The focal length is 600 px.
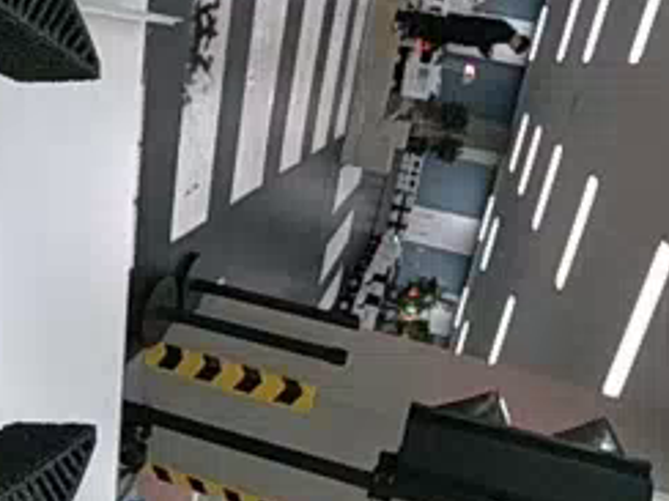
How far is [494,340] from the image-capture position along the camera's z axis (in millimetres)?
9441

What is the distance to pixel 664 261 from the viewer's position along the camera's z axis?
3.964 m

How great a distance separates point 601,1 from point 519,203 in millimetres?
3602

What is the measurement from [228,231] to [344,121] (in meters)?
3.245

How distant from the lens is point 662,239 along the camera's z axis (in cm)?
414.3

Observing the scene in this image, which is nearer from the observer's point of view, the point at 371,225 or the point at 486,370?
the point at 486,370

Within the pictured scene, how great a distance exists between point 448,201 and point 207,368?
540.50 inches

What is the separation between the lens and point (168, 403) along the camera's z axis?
2.770 meters

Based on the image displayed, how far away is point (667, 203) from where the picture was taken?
13.782 ft

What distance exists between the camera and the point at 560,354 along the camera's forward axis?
586.4cm

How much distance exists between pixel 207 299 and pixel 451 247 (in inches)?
521.10

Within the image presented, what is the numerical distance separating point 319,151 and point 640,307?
2.932m

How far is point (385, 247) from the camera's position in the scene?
1324.6 cm

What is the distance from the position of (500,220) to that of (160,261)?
10.834m

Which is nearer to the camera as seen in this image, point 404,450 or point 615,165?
point 404,450

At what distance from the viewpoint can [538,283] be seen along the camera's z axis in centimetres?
761.3

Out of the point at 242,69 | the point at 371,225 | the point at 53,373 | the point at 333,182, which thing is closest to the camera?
the point at 53,373

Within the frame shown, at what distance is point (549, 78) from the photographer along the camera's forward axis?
35.398ft

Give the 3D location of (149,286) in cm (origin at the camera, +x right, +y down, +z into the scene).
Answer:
(-80.6, 15.5, 257.0)

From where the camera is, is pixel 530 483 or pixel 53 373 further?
pixel 530 483

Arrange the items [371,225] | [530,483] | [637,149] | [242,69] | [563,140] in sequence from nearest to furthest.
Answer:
[530,483] → [242,69] → [637,149] → [563,140] → [371,225]

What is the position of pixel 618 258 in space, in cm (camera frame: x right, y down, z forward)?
(235.2, 6.8, 497.0)

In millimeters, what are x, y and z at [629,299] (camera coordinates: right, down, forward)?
(2202, 370, 4479)
